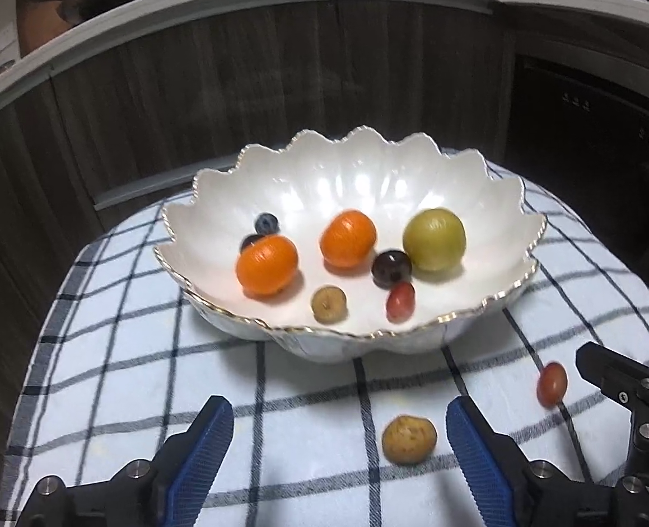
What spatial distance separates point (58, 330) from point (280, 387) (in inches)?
8.86

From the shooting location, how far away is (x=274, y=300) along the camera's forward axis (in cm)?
24.4

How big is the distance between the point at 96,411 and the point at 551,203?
1.606 feet

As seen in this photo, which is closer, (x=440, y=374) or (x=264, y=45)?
(x=440, y=374)

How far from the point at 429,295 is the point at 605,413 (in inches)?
5.91

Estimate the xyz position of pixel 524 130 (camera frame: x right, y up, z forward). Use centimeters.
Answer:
(45.0, 32.3, 65.5)

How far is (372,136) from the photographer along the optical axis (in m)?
0.354

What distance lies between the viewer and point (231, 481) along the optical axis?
148 millimetres

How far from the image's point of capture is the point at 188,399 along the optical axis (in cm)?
19.1

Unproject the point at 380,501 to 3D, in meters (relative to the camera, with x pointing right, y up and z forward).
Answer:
(0.026, -0.113, 0.134)

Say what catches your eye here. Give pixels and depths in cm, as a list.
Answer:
- green fruit [433,231]: 23.1 cm
- white scalloped bowl [477,197]: 28.6 cm
- brown longan [409,438]: 14.1 cm
- red grape [552,384]: 15.9 cm
- dark grape [391,268]: 23.7 cm

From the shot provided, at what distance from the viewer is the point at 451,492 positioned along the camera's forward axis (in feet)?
0.435

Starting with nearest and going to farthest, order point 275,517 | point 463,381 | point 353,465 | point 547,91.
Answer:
point 275,517 → point 353,465 → point 463,381 → point 547,91

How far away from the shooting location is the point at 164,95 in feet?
1.887

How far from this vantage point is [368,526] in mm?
124

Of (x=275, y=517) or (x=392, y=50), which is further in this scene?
(x=392, y=50)

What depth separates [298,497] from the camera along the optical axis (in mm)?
140

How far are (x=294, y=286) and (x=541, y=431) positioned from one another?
0.195m
